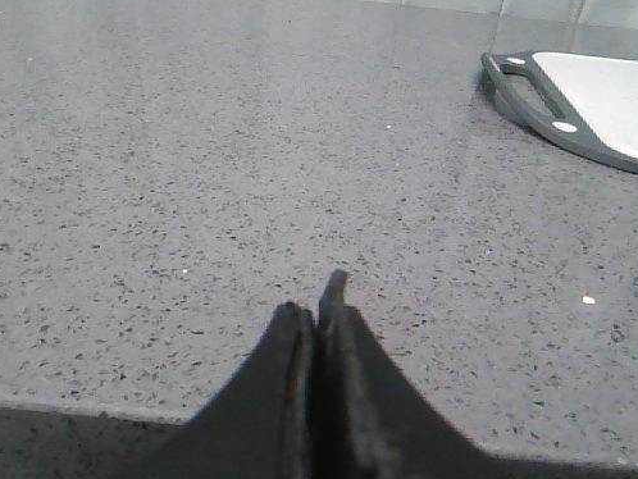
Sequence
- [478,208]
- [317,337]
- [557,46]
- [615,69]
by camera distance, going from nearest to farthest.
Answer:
[317,337], [478,208], [615,69], [557,46]

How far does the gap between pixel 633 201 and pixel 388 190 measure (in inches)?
5.16

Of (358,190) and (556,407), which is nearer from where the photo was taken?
(556,407)

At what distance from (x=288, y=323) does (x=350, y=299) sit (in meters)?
0.129

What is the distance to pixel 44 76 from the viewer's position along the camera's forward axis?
40.9 centimetres

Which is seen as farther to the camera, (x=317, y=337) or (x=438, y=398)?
(x=438, y=398)

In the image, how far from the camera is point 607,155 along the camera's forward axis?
0.366 meters

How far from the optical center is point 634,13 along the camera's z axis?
725mm

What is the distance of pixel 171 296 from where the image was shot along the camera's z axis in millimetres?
229

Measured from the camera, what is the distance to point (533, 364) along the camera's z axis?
217 millimetres

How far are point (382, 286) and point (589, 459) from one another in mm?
93

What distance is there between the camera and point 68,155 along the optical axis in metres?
0.317

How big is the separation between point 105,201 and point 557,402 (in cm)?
20.0

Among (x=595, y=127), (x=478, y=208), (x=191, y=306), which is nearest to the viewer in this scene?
(x=191, y=306)

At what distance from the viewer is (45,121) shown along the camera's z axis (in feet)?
1.143

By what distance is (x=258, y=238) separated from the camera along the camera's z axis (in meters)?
0.267

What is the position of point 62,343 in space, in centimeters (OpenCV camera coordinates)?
(-8.2, 3.3, 20.4)

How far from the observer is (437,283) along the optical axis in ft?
0.825

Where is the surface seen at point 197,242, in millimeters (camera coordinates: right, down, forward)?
(-50, 1, 260)

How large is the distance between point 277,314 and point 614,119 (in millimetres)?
381

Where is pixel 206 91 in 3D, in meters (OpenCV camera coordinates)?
(-0.075, -0.098, 0.414)

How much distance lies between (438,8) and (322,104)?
1.261 feet
